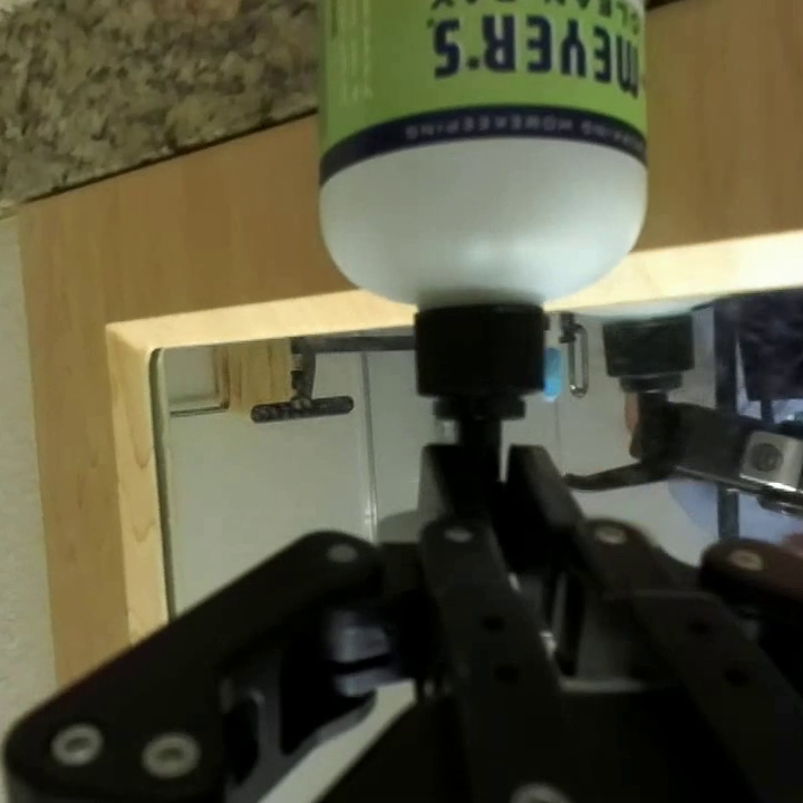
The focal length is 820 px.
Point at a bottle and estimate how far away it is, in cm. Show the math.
Location: (483, 211)
Opposite edges: (319, 153), (647, 153)
Span in the image = 647 - 319 = 328 px
Actual span ~ 6.5 cm
Depth = focal length * actual span / span in the image = 820 * 6.5 / 328 = 16.2 cm
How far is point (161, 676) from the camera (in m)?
0.093
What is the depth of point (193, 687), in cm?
9.2
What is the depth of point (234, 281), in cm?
28.6
